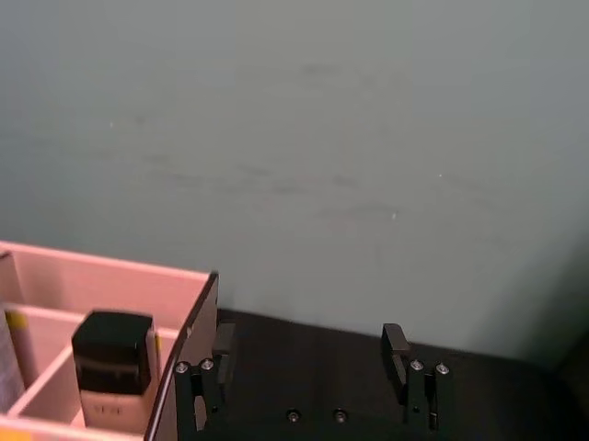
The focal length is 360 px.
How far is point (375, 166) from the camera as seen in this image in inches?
14.72

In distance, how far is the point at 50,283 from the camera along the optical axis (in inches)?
11.43

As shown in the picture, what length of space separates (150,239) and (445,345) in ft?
1.28

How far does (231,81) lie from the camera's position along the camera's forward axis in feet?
1.17

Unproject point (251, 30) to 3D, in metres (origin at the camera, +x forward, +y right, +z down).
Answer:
(0.336, -0.038, -0.177)

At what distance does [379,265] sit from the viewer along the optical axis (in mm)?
419

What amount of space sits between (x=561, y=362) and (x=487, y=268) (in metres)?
0.15

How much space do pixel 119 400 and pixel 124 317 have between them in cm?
4.8

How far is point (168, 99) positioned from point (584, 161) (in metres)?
0.42

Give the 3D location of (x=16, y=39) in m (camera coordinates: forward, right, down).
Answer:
(0.362, -0.278, -0.183)

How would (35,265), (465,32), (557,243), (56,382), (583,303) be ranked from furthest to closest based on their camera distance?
1. (583,303)
2. (557,243)
3. (465,32)
4. (35,265)
5. (56,382)

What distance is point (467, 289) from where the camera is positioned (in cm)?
42.0

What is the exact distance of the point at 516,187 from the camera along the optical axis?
1.202 ft

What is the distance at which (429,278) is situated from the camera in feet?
1.37

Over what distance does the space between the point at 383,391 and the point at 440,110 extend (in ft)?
0.93

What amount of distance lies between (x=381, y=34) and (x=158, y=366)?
1.067ft

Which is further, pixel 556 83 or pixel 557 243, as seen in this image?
pixel 557 243

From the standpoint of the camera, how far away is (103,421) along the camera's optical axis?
0.703 feet

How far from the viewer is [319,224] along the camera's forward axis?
1.334 ft

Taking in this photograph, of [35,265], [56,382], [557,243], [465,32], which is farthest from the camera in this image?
[557,243]

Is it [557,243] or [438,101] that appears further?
[557,243]

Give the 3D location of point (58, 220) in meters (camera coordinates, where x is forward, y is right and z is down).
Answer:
(0.443, -0.288, -0.001)

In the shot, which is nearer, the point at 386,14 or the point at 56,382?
the point at 56,382
